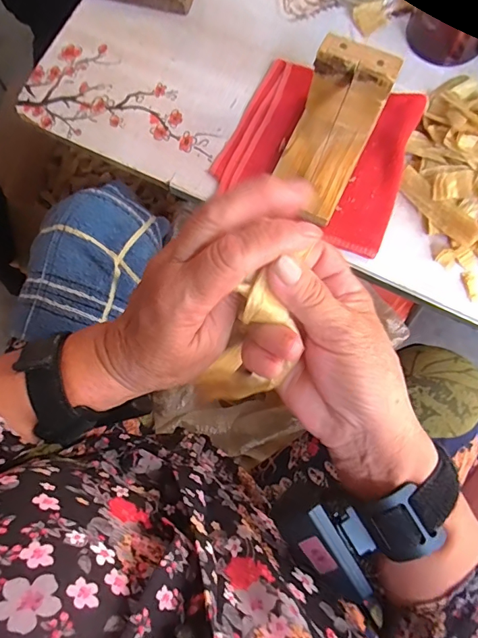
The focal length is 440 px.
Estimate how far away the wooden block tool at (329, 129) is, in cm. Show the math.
Edge pixels: (373, 47), (305, 217)
True span across the view ≈ 14.4 cm
Span in the image = √((373 − 305)² + (217 − 47)²) = 183 px
Distance from the camera = focal length × true span ÷ span in the image = 440 × 14.4 ÷ 183 = 34.6 cm
